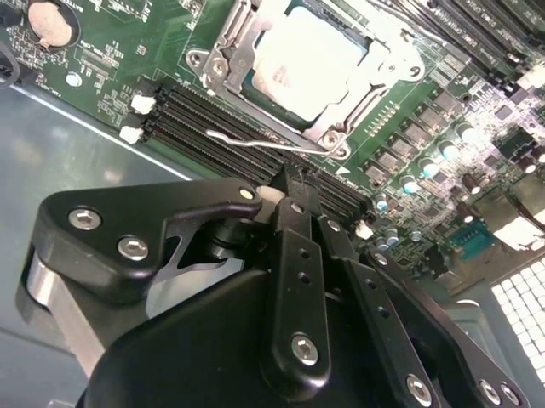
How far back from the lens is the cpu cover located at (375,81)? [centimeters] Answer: Approx. 16.8 centimeters
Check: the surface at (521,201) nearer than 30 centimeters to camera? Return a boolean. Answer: True
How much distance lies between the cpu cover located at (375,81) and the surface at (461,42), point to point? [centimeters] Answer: Approx. 4.1 centimeters
